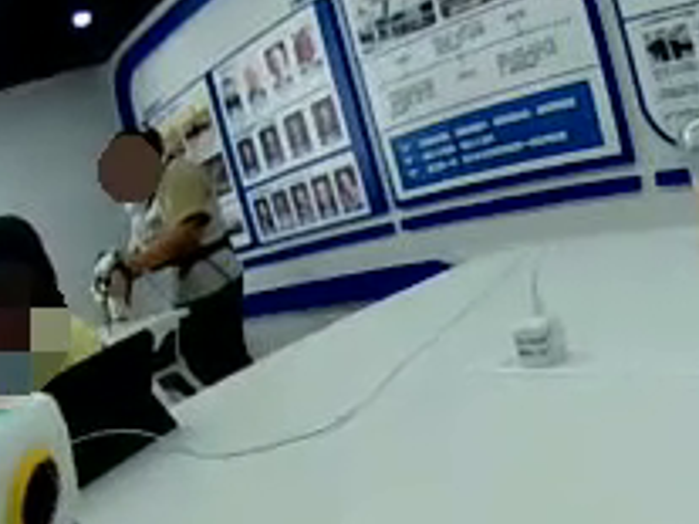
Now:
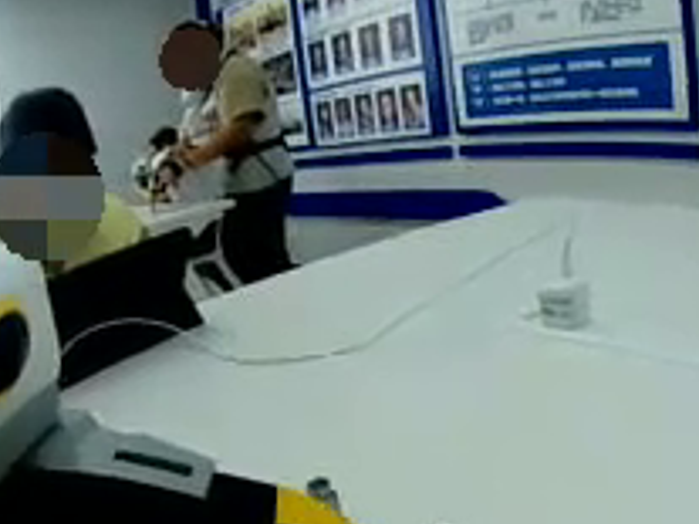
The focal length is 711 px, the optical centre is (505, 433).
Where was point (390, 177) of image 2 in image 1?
[337, 263]
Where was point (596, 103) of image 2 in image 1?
[527, 153]
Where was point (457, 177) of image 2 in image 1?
[404, 251]
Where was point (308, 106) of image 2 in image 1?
[246, 205]
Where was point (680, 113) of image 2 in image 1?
[612, 147]
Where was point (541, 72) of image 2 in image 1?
[469, 132]
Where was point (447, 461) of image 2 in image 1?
[455, 514]
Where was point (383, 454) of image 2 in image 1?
[389, 514]
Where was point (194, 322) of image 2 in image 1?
[168, 427]
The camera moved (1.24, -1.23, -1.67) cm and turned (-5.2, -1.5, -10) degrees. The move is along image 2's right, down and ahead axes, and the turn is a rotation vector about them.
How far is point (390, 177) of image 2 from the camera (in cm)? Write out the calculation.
Match in image 1: (337, 263)
Lens distortion: too large to triangulate
Depth ≈ 343.6 cm
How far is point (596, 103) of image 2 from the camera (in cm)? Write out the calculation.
Match in image 1: (527, 153)
Lens distortion: too large to triangulate
Depth ≈ 244.8 cm
